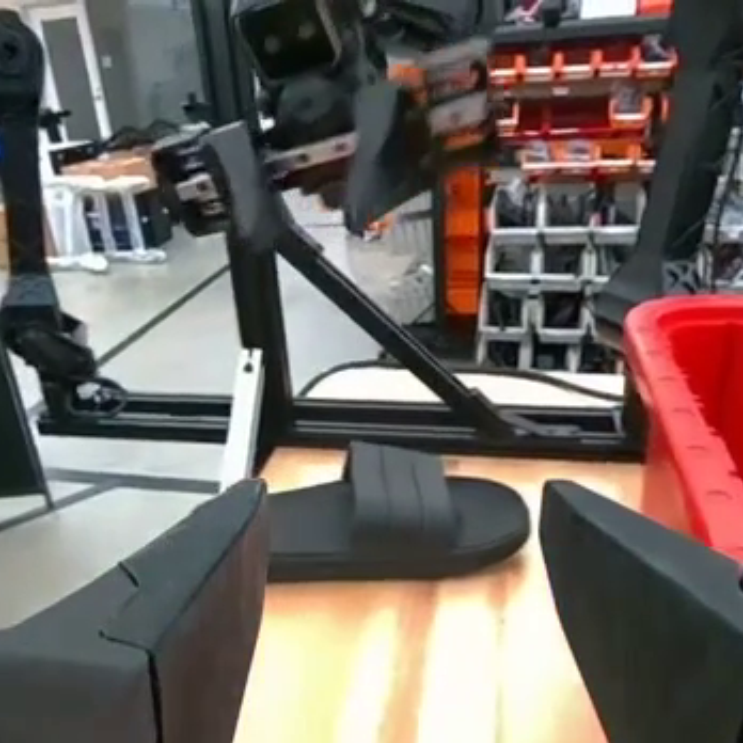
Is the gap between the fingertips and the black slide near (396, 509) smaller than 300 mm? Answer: No
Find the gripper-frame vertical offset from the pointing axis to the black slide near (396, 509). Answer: 201 mm down
